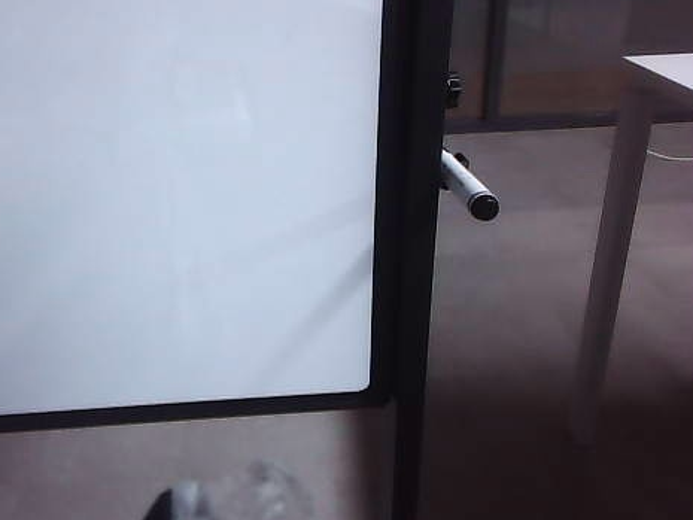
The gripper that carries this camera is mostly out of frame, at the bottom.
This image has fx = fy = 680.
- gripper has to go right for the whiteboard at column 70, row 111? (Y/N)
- N.
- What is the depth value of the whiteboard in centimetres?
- Roughly 41.2 cm.
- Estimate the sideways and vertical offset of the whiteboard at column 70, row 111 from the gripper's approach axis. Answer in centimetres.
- Left 10.5 cm, down 6.9 cm.
